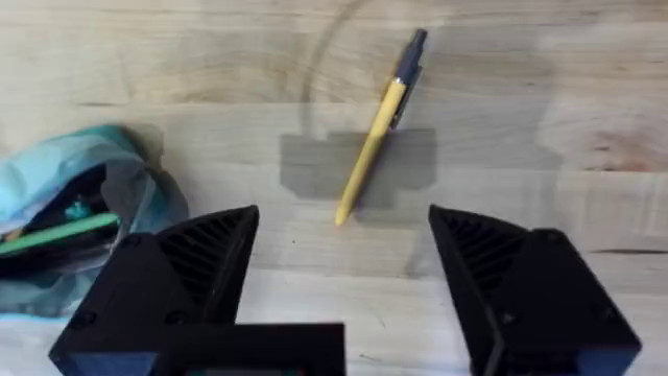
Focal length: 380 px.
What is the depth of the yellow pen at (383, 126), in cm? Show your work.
True span: about 14.6 cm
Endpoints: (340, 225), (425, 30)
Span in pixels = sqrt((425 - 340)^2 + (225 - 30)^2) = 213 px
Distance = focal length * true span / span in pixels = 380 * 14.6 / 213 = 26.0 cm
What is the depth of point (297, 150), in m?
0.281
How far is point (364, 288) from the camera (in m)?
0.310
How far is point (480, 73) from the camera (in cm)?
24.5
